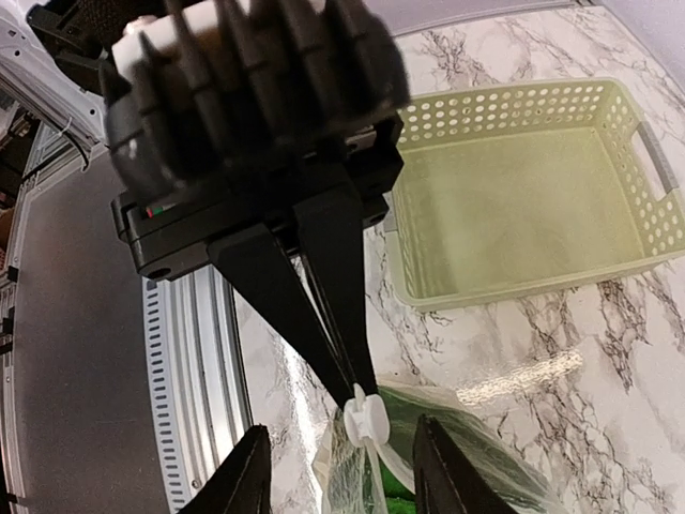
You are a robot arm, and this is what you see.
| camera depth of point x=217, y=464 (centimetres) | 34.8 |
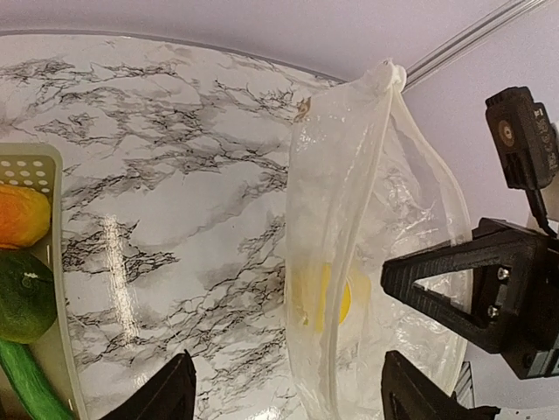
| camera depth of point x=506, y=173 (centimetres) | 13.8 |
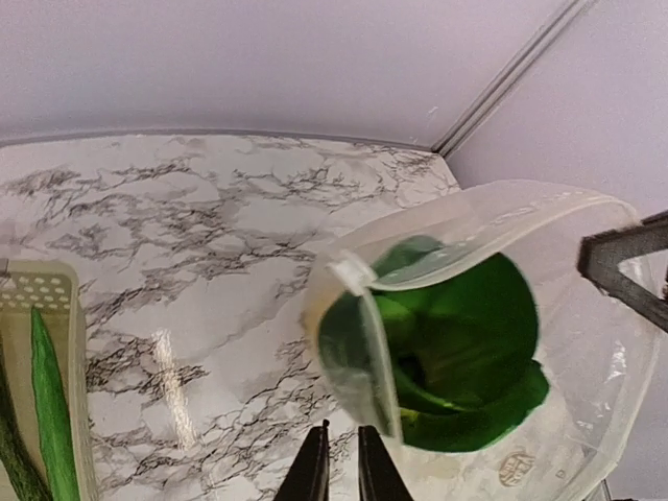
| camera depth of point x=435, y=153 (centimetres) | 72.0 |
